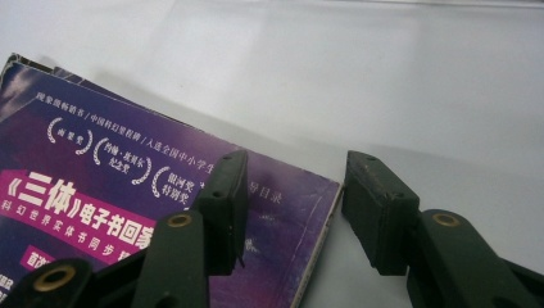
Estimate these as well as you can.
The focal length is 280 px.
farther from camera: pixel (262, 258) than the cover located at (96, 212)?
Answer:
no
